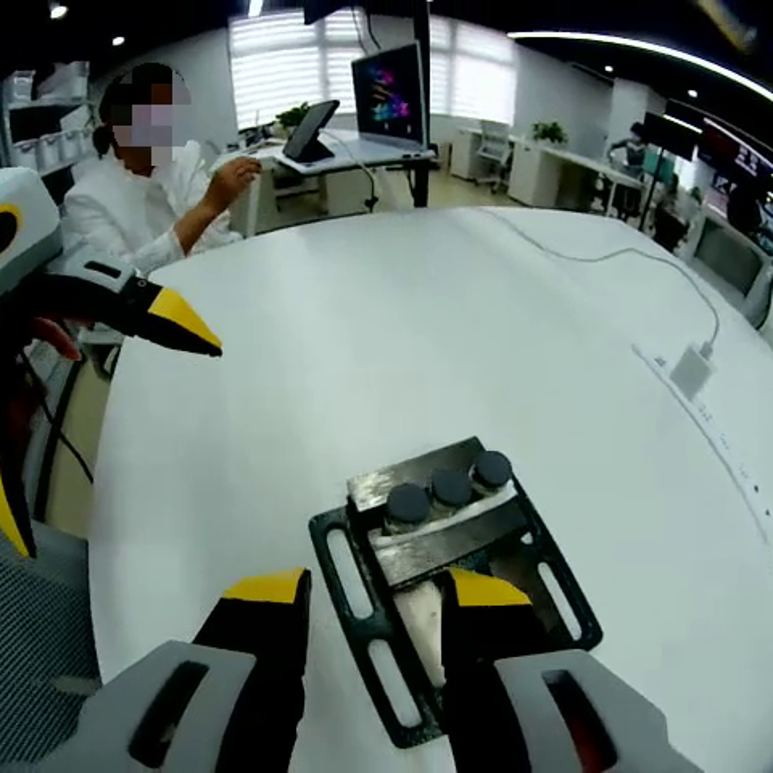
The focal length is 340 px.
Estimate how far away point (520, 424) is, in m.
0.250
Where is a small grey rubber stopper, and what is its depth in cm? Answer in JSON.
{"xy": [493, 471], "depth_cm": 15.2}
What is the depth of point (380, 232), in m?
0.490
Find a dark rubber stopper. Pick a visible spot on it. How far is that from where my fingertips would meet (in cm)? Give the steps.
Where the fingertips would meet: pixel (379, 565), depth ≈ 12.5 cm
Dark rubber stopper: pixel (408, 506), depth ≈ 14.3 cm
Ahead = object depth - fingertip depth = 14.3 - 12.5 = 1.8 cm
Right of the fingertips ≈ 1.3 cm
Down from the fingertips ≈ -2.0 cm
Total distance = √(ahead² + right² + down²) = √(1.8² + 1.3² + (-2.0)²) = 3.0 cm
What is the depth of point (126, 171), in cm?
45.4
